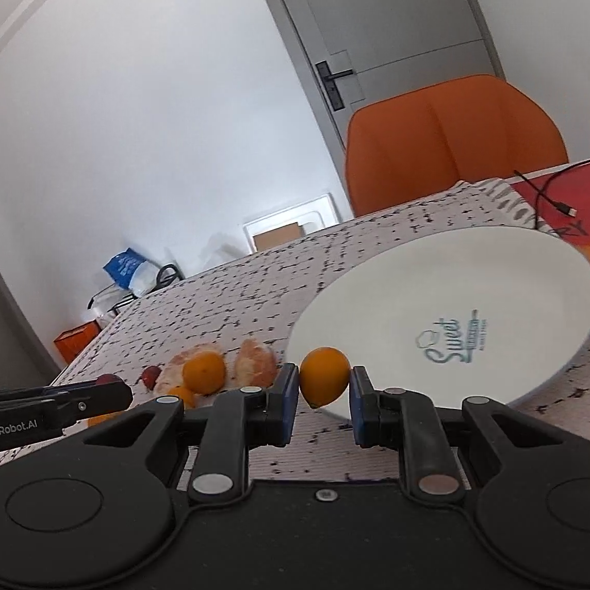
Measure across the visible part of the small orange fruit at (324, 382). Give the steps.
True span ≈ 2.1 cm
Opposite edges: (324, 347), (324, 406)
Apparent span = 406 - 347 = 59 px
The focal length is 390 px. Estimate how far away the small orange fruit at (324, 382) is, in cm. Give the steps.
Distance from the camera = focal length · true span / apparent span = 390 · 2.1 / 59 = 13.9 cm
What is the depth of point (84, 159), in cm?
180.4
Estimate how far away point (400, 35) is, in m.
1.42
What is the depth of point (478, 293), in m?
0.28
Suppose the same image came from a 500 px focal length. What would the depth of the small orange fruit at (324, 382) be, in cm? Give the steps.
Distance from the camera = focal length · true span / apparent span = 500 · 2.1 / 59 = 17.8 cm
